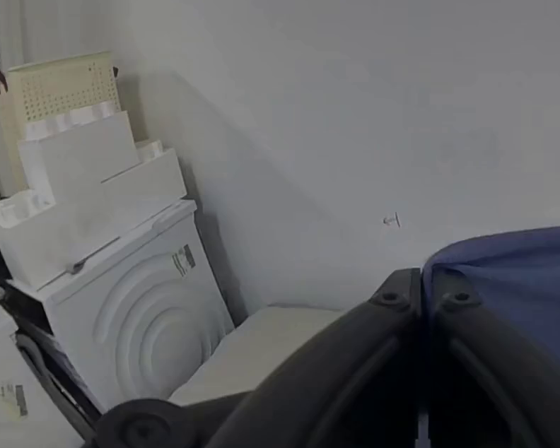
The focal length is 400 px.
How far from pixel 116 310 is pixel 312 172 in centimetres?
66.3

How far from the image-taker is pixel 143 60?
136.7 centimetres

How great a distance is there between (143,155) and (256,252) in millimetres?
493

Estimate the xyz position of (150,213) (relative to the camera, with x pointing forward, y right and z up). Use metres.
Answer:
(1.191, -0.385, 0.012)

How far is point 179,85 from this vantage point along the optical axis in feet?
4.251

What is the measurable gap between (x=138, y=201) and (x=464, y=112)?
91.8 centimetres

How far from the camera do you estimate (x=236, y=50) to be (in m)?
1.103

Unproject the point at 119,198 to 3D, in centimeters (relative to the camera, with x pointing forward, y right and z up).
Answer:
(110.3, -44.9, 4.4)

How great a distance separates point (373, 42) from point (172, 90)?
2.474ft

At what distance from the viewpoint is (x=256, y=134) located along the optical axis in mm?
1188

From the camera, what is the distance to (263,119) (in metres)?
1.149

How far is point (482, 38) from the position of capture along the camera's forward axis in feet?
2.336

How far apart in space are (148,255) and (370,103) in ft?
2.413

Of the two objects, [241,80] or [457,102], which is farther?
[241,80]

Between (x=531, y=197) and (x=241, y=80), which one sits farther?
(x=241, y=80)

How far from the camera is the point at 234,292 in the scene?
160.7cm

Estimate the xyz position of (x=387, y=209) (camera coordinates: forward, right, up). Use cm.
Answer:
(104.9, 28.2, 3.6)

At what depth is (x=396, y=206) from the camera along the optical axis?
3.378 ft

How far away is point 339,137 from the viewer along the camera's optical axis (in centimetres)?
103.1

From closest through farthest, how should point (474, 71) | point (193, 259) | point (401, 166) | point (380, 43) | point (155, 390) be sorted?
1. point (474, 71)
2. point (380, 43)
3. point (401, 166)
4. point (155, 390)
5. point (193, 259)

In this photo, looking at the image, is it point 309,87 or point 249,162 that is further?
point 249,162

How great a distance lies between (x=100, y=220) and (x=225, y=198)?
46.2cm

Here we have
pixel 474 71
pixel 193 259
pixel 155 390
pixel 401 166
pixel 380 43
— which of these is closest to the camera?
pixel 474 71
